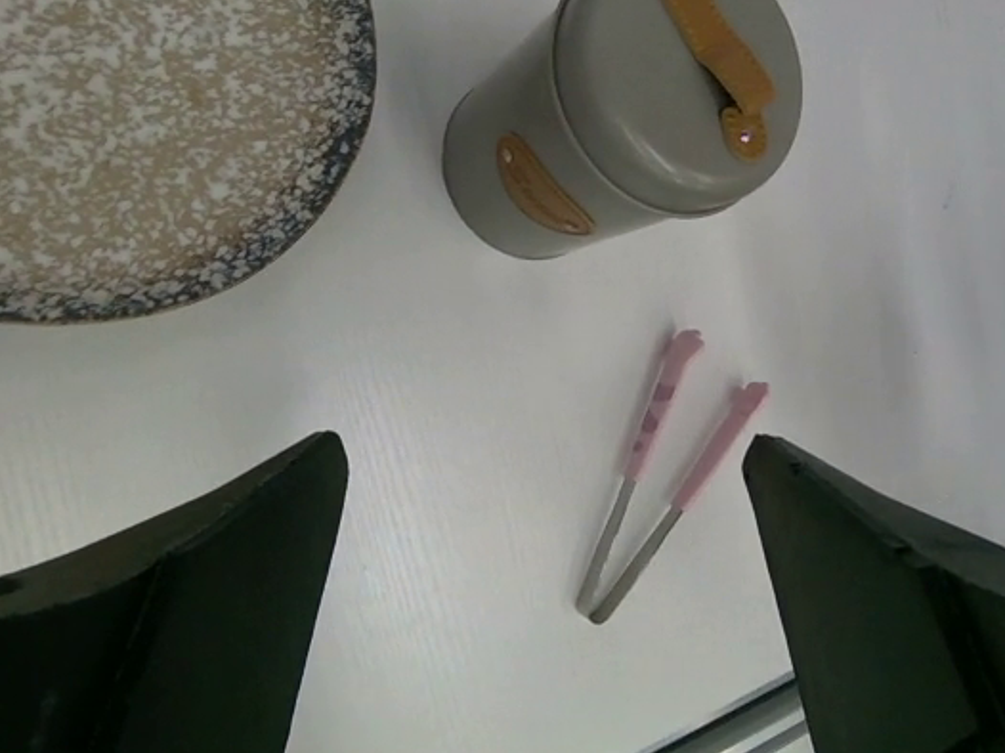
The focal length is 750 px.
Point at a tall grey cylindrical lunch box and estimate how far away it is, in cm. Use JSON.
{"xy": [644, 107], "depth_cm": 26.9}
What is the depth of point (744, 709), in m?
0.486
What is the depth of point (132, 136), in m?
0.328
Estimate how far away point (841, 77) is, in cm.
53.6
